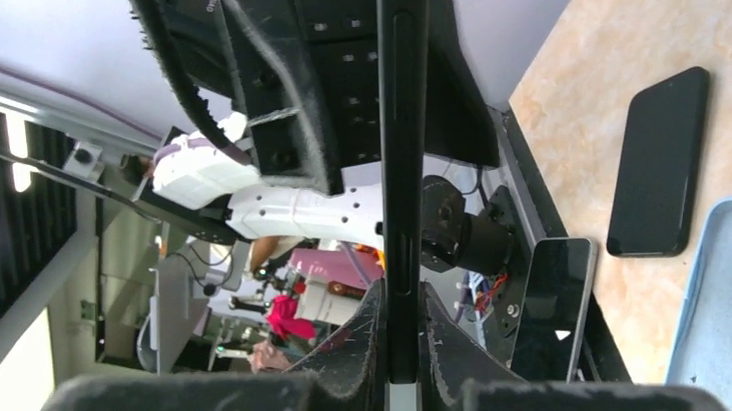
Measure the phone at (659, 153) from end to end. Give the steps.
Real span ≈ 14.5 cm
Edges: (645, 255), (670, 77)
Span in the image = √((670 - 645)² + (255 - 77)²) = 180 px
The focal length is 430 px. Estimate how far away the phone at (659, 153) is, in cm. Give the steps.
Depth = focal length · real span / span in the image = 430 · 14.5 / 180 = 34.6 cm
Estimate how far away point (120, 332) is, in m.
4.892
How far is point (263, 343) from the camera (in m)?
3.202
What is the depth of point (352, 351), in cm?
8.7
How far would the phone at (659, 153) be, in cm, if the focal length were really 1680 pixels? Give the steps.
Depth = focal length · real span / span in the image = 1680 · 14.5 / 180 = 135.3 cm
